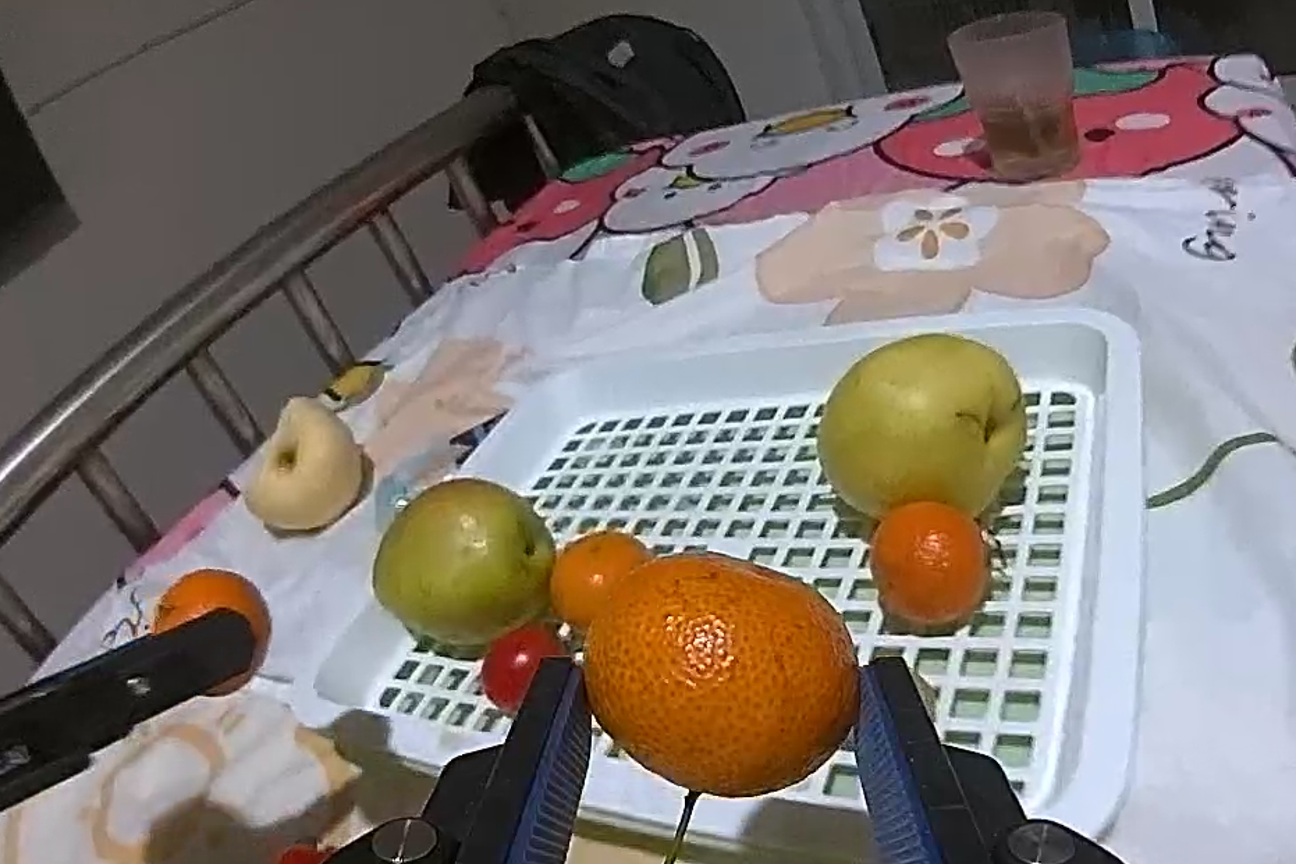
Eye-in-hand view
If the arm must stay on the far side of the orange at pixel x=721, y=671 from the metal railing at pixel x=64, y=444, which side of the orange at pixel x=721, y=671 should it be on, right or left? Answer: Right.
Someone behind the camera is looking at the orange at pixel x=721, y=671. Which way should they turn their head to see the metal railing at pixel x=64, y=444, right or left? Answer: Left.
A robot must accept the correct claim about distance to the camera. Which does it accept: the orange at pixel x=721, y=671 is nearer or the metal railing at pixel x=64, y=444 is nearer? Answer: The orange is nearer.
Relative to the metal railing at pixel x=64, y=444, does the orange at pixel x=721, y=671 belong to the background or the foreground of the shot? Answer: The foreground.
